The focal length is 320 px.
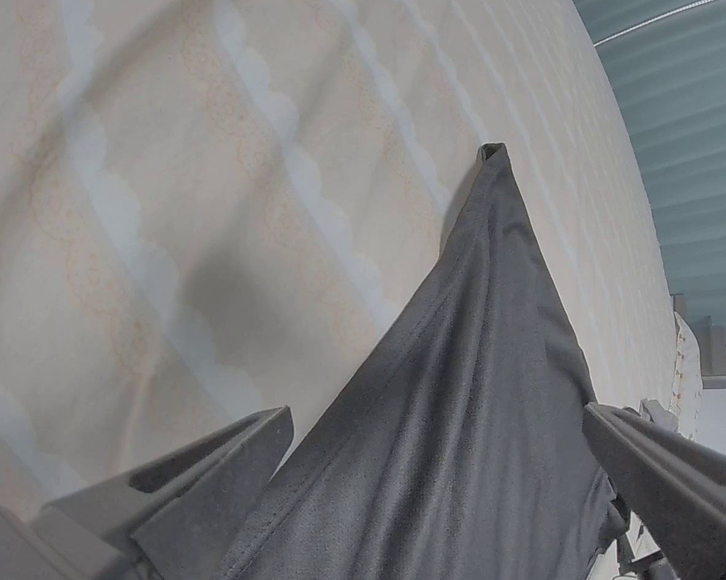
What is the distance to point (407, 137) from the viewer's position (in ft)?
0.570

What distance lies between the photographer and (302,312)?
0.448 ft

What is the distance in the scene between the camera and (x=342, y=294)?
0.147 meters

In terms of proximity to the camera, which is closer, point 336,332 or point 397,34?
point 336,332

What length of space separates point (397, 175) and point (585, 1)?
55.04 inches

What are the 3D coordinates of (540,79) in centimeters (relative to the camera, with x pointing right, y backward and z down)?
(21.5, -30.5, -26.7)

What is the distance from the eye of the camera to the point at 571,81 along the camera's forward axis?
0.391m

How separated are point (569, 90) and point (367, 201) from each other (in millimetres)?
474

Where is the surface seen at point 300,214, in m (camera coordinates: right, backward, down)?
(-0.028, -0.138, -0.032)

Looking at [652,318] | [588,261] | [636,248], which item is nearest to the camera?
[588,261]

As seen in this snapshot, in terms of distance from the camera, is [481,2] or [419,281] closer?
[419,281]

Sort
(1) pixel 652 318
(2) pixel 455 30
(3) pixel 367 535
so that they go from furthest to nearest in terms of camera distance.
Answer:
1. (1) pixel 652 318
2. (2) pixel 455 30
3. (3) pixel 367 535

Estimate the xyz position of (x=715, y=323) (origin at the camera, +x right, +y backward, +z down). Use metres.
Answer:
(1.887, -1.059, 0.250)

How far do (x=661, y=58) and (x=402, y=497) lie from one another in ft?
4.943

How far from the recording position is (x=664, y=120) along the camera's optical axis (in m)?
0.767

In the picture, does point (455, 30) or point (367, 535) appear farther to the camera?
point (455, 30)

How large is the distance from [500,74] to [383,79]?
16.7 cm

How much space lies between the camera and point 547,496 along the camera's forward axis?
23.2cm

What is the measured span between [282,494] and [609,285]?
47.1 centimetres

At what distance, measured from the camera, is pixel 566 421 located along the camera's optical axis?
0.831ft

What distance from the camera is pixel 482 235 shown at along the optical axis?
0.624ft

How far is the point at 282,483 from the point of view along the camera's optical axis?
0.122 m

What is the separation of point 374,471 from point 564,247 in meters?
0.284
